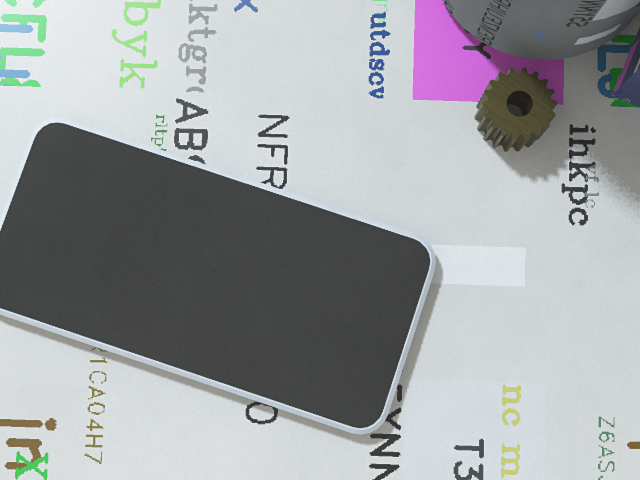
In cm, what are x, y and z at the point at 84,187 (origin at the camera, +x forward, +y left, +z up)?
(40.3, 7.9, 1.8)

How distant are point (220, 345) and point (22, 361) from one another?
0.222ft

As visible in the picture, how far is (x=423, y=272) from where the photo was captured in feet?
1.31

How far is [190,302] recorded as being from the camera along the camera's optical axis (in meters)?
0.40

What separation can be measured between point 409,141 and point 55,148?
120 mm

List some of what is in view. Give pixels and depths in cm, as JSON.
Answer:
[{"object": "phone", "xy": [211, 275], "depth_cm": 39.9}]

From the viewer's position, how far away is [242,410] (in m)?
0.40

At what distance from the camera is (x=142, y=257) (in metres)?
0.40

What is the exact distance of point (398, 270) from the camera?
0.40m

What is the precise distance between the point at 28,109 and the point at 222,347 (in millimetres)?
107

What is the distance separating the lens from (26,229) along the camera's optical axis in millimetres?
401

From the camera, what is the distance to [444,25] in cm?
41.8

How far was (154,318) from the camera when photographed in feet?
1.30

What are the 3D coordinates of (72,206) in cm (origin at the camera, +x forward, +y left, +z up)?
(40.2, 8.3, 1.1)

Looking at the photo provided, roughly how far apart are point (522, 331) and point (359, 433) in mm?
65
